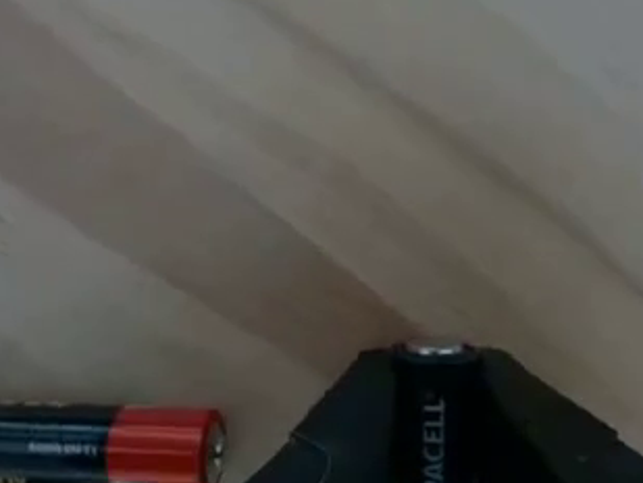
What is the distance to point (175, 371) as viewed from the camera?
111mm

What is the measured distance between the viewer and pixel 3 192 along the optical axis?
0.114 meters

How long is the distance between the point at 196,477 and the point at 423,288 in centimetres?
4.4

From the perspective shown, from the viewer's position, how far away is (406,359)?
0.094m

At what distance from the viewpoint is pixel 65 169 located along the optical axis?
112 mm

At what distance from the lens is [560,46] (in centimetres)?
10.0

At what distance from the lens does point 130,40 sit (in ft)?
0.359

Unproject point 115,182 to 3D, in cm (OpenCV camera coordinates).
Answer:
(-3.3, -0.9, 11.1)

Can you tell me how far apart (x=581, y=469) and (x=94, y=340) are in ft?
0.262

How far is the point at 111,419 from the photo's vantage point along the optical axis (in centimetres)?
10.4

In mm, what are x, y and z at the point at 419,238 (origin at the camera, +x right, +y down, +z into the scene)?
(15, 0, 105)

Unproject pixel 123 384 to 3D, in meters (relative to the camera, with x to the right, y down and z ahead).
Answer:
(-0.033, 0.024, 0.113)

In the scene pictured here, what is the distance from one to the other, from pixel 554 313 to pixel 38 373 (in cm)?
8.5

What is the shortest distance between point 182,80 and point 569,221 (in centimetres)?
6.4

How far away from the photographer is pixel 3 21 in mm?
112

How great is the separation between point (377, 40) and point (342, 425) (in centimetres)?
5.9

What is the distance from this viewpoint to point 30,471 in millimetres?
103

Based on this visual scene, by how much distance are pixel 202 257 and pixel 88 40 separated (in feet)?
0.127
